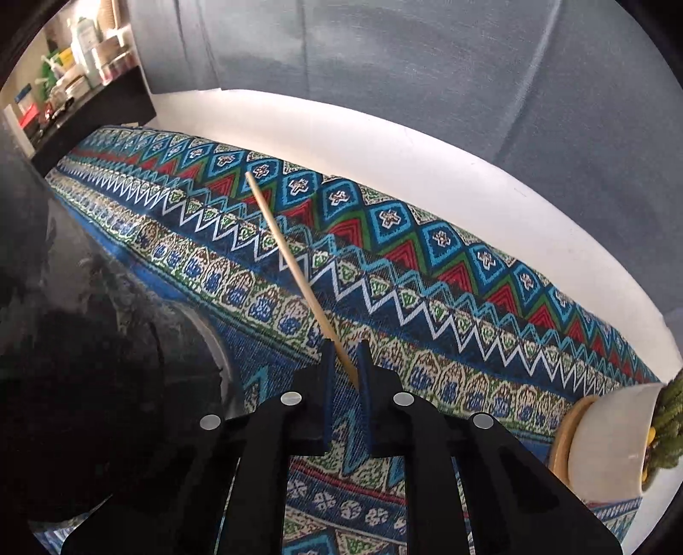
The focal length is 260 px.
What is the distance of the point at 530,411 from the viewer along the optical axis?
0.109 meters

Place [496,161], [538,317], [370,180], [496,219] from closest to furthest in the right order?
[538,317]
[496,161]
[496,219]
[370,180]

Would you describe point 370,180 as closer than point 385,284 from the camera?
No

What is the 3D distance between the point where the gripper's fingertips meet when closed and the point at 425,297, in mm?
54

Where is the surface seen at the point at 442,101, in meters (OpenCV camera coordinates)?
(0.081, -0.146, 0.161)

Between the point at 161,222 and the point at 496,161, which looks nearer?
the point at 161,222

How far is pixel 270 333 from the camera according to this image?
125 millimetres

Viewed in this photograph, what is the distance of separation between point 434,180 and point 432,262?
0.122m

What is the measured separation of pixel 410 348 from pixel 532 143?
0.185 meters

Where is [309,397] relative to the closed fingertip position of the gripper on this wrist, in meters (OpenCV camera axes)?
(-0.011, 0.001, -0.049)

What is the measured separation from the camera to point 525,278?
0.485ft

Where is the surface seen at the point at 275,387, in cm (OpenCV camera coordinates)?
(-3.1, 4.8, 11.4)

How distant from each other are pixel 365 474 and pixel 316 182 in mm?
176

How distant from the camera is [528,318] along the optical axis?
0.135 m

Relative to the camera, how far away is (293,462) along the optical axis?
0.326 feet

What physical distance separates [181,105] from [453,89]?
400 millimetres

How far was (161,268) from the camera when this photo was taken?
0.444 feet

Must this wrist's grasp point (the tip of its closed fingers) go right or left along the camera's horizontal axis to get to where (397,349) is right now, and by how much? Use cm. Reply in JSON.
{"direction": "right", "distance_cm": 2.7}

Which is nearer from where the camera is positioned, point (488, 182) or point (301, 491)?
point (301, 491)

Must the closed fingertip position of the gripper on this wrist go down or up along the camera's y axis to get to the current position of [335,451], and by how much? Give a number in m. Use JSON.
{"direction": "down", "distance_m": 0.041}

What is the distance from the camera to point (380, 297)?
136 millimetres

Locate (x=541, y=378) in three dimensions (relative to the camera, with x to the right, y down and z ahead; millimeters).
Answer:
(122, 58, 118)

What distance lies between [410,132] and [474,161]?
2.48 inches

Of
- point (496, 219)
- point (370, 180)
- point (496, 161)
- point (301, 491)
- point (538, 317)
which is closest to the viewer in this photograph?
point (301, 491)

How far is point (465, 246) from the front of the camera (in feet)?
0.509

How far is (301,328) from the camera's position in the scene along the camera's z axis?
0.416ft

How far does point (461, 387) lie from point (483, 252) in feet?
0.288
